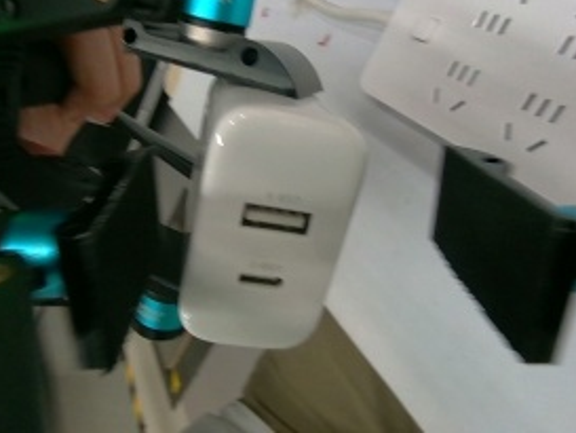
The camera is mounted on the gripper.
Q1. will need to grip the white charger block @ column 279, row 174, how wide is it
[cm]
A1. 2.8 cm

Q2. What is the longest measurement of the white charger block @ column 279, row 174? [cm]
A2. 4.9 cm

Q3. How far back from the lens is the white charger block @ column 279, row 174? [cm]
A3. 7.9 cm

